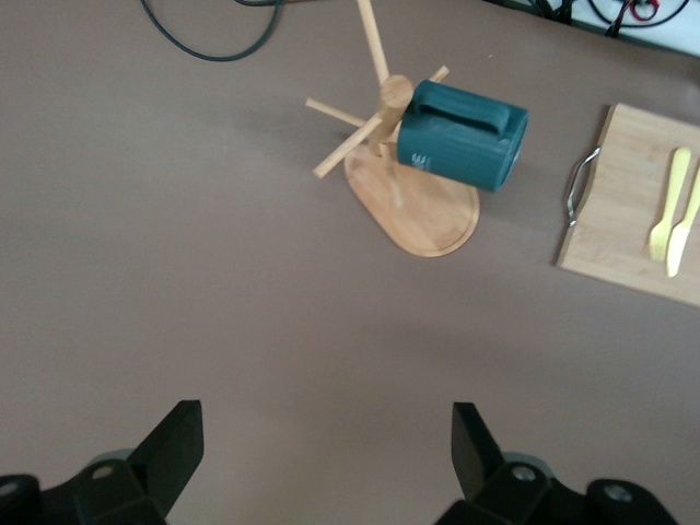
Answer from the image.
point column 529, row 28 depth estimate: 58 centimetres
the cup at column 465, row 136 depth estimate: 35 centimetres
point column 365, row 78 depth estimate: 59 centimetres
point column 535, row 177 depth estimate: 61 centimetres
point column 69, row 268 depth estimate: 62 centimetres
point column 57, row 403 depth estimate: 65 centimetres
